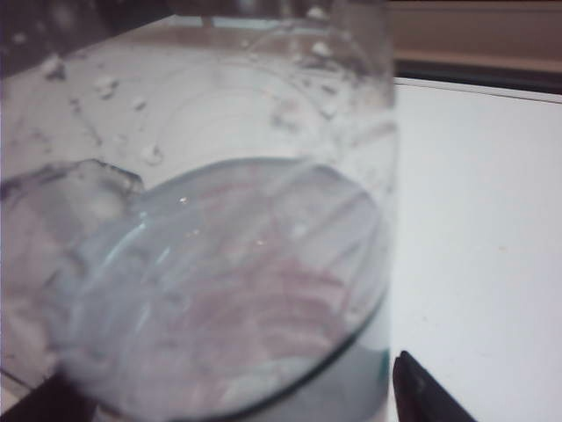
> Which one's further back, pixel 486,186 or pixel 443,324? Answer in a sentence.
For pixel 486,186 versus pixel 443,324, the deeper object is pixel 486,186.
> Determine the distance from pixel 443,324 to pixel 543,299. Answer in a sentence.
A straight line from pixel 443,324 to pixel 543,299 would be 5.2 cm long.
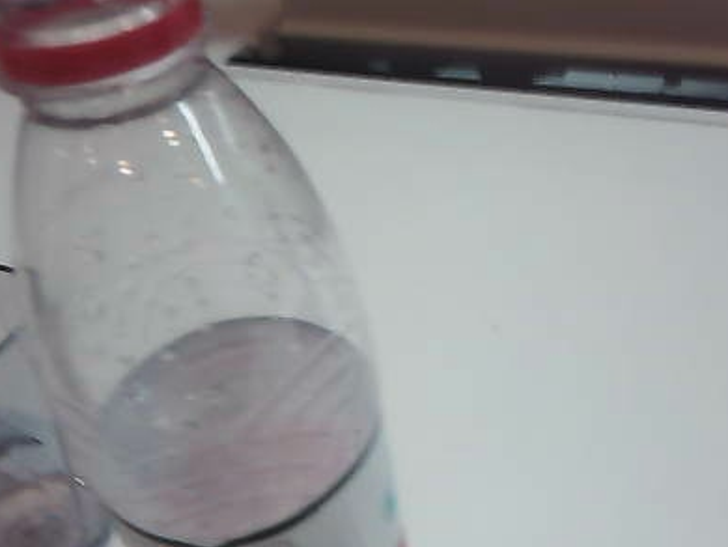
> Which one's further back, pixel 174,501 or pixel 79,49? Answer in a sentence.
For pixel 174,501 versus pixel 79,49, the deeper object is pixel 174,501.
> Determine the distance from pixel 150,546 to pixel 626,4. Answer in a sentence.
A straight line from pixel 150,546 to pixel 626,4 would be 52.3 cm long.
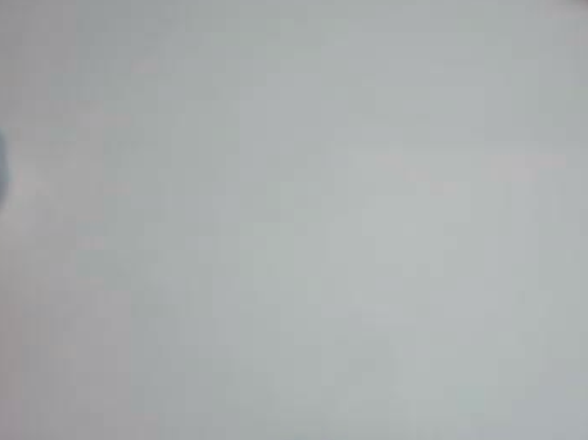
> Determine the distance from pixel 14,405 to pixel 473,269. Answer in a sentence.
A straight line from pixel 14,405 to pixel 473,269 would be 15.5 cm long.
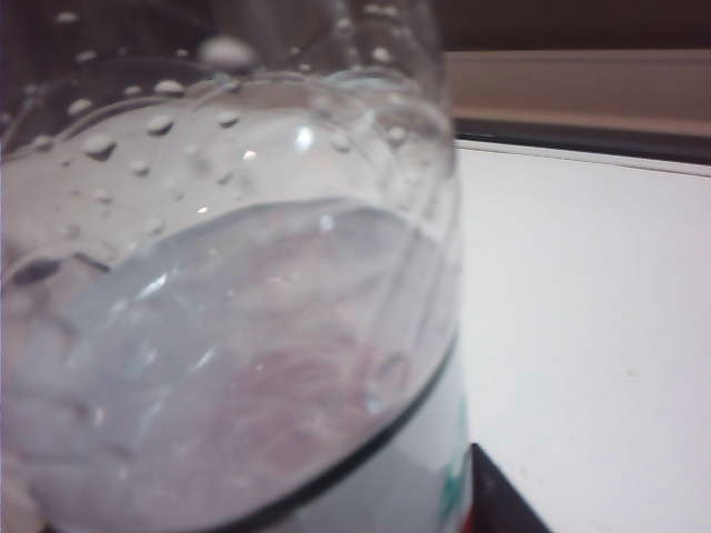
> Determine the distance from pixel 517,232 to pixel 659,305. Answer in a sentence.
A straight line from pixel 517,232 to pixel 659,305 would be 9.8 cm long.
